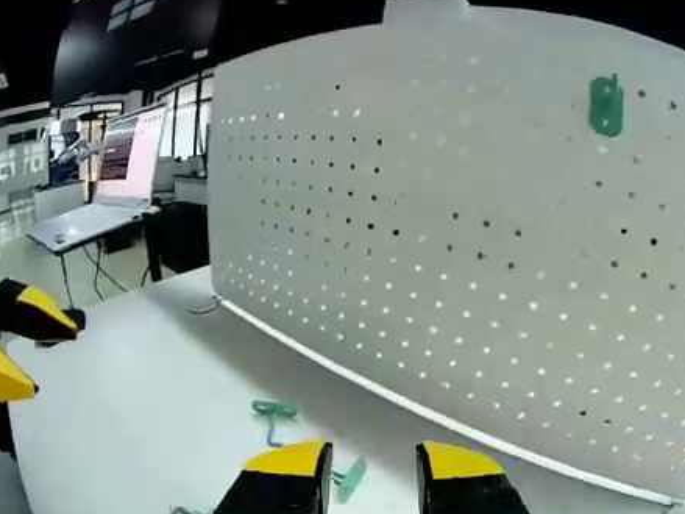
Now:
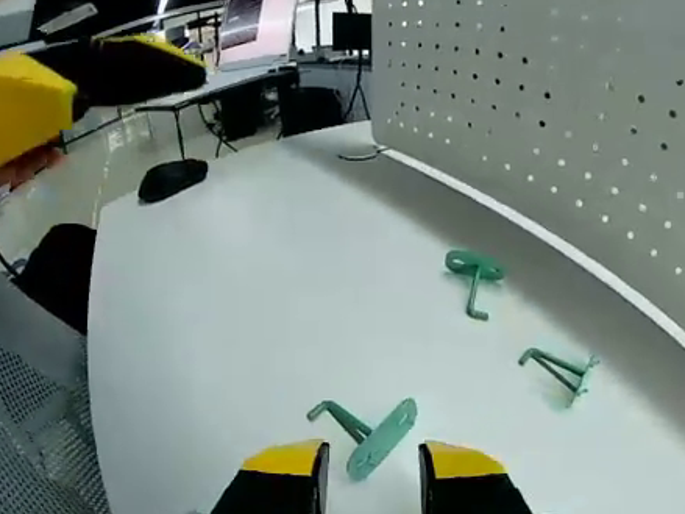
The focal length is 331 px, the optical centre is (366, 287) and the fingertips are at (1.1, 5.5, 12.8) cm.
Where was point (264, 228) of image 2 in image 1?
[129, 381]
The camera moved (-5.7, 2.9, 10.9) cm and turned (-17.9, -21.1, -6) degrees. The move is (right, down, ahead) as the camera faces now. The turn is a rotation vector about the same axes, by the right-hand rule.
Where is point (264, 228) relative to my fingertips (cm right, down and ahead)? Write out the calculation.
Same point in image 1: (129, 381)
Lens distortion: too large to triangulate
Depth by eye ≈ 28.1 cm
Right of the camera ≈ -9.1 cm
Down from the camera ≈ -5.2 cm
From the fingertips = (right, down, depth) - fingertips = (-9.1, -5.2, 28.1) - (1.1, 5.5, 12.8) = (-10.2, -10.7, 15.3) cm
Is that point where the fingertips would close? no
